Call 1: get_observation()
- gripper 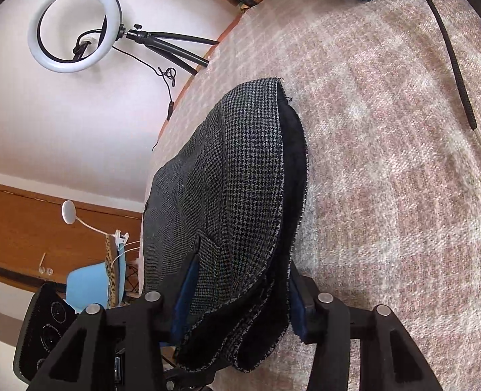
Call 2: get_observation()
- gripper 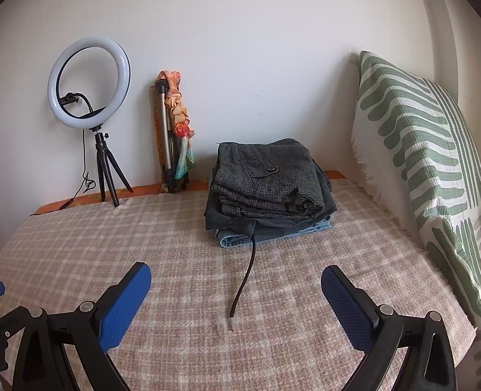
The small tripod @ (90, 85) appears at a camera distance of 415 mm.
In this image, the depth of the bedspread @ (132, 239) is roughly 373 mm.
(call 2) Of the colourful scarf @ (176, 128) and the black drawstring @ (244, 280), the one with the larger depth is the colourful scarf.
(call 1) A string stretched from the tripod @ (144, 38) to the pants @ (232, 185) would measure 429 mm.
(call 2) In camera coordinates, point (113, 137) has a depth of 511 mm.
